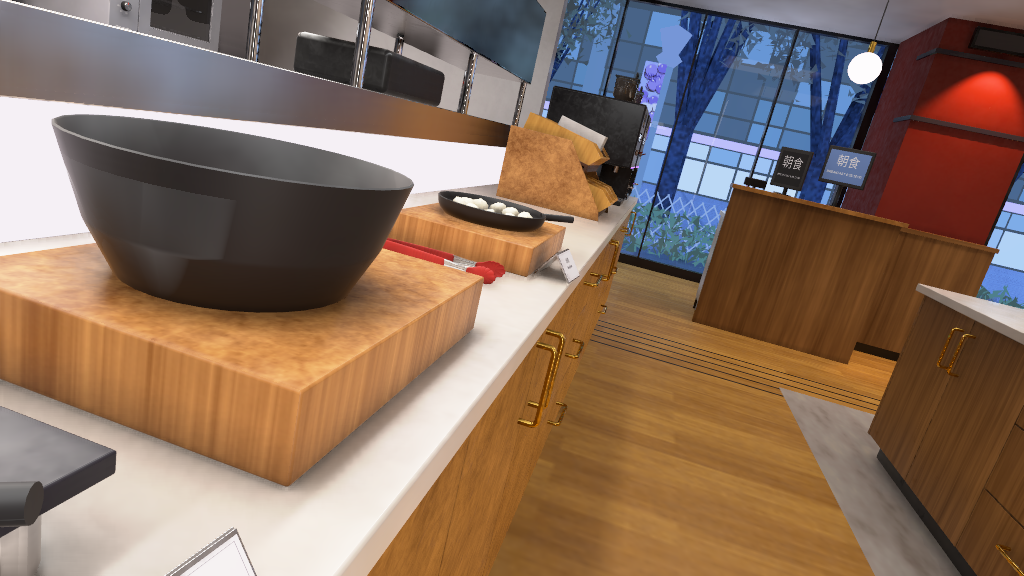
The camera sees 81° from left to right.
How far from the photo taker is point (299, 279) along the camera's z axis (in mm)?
496

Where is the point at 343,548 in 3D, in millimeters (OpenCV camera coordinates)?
(-104, 161, 370)

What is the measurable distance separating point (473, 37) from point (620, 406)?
172.2 cm

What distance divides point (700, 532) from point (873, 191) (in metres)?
4.249

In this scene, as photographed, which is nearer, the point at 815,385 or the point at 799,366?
the point at 815,385

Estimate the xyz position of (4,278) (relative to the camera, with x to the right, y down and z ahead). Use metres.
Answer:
(-0.388, -0.007, 0.458)

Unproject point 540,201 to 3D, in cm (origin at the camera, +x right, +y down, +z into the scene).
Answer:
(11.2, -34.0, 234.7)

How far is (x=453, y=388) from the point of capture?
620mm

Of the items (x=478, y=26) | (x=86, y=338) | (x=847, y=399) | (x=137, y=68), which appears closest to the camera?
(x=86, y=338)

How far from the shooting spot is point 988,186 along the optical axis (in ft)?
15.233

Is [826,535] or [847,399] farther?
[847,399]

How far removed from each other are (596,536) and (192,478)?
5.335ft

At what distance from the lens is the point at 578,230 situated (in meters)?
1.957

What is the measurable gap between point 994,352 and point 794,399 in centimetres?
139.6

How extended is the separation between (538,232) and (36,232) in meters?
0.885

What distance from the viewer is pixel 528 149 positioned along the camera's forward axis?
91.28 inches

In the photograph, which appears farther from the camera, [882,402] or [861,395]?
[861,395]

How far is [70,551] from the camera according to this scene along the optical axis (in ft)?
1.061

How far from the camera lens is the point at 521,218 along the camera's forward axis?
125.9cm

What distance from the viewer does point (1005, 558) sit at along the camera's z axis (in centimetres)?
172.7

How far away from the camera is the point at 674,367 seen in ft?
11.531

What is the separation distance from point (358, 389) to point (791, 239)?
14.699 feet

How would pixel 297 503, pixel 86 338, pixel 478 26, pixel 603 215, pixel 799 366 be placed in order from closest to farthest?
pixel 297 503 → pixel 86 338 → pixel 478 26 → pixel 603 215 → pixel 799 366
